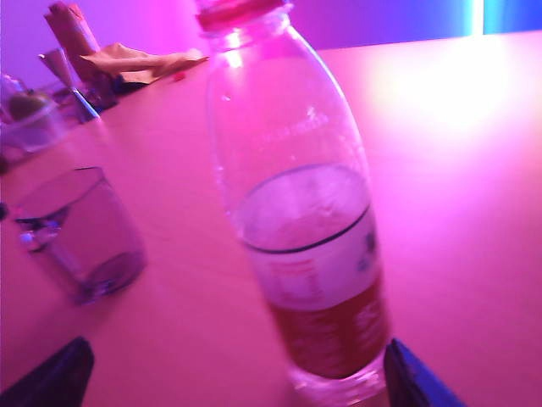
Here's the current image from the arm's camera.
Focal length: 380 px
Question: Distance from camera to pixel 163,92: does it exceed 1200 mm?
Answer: Nope

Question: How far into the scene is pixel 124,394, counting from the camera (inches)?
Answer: Estimated at 10.8 in.

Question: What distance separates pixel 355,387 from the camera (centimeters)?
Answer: Approximately 21.3 cm.

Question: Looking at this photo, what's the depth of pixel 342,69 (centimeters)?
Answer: Approximately 69.4 cm.

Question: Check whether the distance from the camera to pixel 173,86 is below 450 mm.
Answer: Nope

